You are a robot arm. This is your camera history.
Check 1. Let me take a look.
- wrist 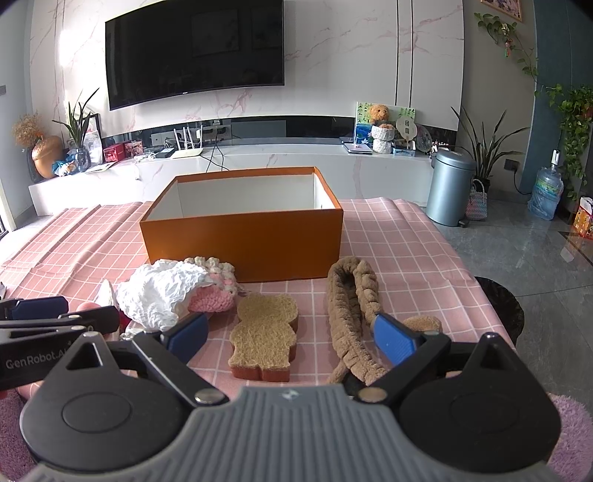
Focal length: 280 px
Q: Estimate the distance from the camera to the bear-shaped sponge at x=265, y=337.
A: 1.0 feet or so.
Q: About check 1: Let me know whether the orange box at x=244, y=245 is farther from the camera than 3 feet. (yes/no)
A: no
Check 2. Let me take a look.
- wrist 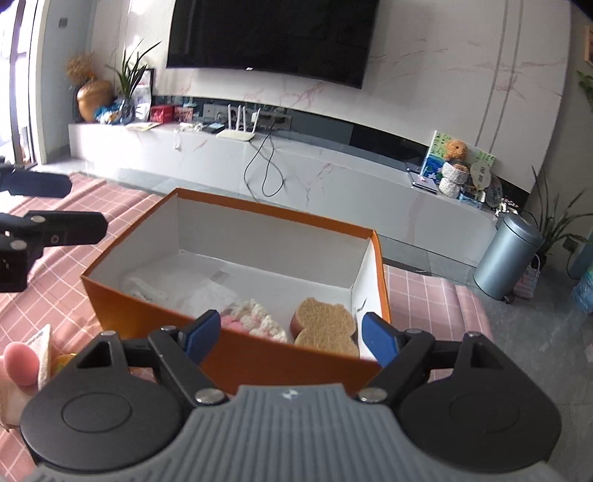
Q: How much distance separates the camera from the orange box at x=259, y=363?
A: The orange box at x=259, y=363 sits about 0.7 feet away.
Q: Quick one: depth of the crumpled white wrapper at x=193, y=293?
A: Roughly 1.1 feet.
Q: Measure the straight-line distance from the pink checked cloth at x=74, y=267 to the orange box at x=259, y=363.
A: They're about 1.2 feet apart.
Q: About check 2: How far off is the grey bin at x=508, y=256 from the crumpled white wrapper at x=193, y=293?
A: Close to 4.4 feet.
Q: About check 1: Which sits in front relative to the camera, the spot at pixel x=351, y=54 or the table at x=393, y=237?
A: The table at x=393, y=237 is in front.
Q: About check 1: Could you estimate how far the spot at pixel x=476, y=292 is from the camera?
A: Maybe 1.3 feet.
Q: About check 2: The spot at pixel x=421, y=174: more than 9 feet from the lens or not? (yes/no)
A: no
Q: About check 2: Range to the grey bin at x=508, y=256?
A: Roughly 3.4 feet from the viewpoint.
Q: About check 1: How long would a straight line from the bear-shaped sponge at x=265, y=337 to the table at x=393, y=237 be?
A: Approximately 1.2 feet.
